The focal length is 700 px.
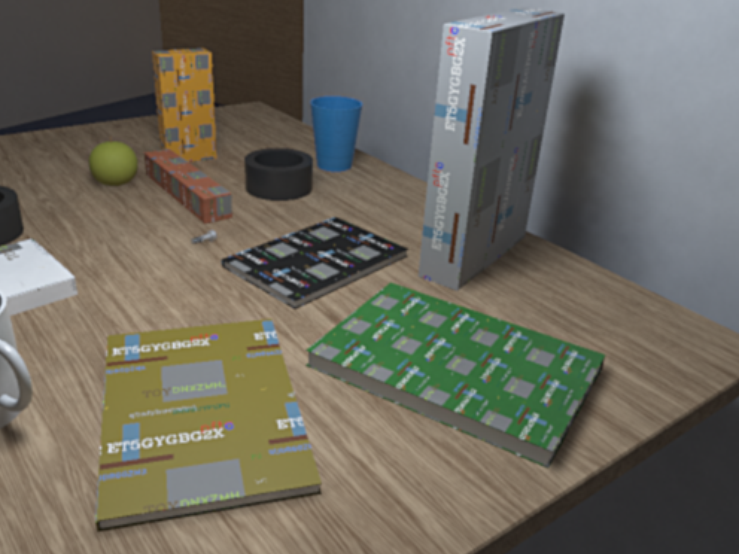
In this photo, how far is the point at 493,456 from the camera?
0.60 m

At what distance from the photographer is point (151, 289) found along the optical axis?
806 mm

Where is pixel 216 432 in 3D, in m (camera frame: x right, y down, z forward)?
(-0.128, 0.130, 0.586)

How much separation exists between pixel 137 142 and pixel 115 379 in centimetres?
72.5

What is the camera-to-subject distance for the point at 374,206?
1.06 meters

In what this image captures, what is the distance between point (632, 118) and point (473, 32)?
0.36 m

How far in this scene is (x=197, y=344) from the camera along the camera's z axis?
69.5 cm

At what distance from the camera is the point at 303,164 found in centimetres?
106.1

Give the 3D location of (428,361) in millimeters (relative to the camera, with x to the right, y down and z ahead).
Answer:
(57, 81, 680)

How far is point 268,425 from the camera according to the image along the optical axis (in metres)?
0.60

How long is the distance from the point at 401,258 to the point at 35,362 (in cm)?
44.7

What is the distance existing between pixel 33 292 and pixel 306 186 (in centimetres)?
44.3

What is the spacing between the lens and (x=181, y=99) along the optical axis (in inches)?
44.26

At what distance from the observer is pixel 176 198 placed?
1031 mm

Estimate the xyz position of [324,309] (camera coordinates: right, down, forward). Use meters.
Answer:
(-0.052, 0.036, 0.790)

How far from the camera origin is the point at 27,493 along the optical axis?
53.1 cm

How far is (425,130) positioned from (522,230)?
41.3 centimetres
